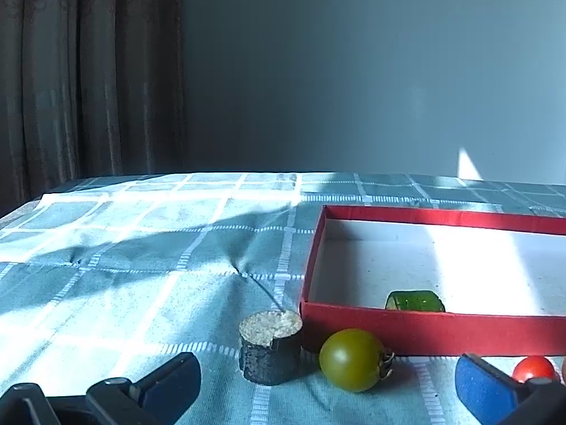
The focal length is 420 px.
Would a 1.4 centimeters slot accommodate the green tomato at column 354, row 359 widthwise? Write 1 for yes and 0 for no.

0

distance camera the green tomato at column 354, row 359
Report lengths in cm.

20.8 centimeters

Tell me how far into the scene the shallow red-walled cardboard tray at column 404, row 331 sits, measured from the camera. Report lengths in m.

0.237 meters

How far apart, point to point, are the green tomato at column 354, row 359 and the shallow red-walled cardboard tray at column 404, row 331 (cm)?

4.3 centimeters

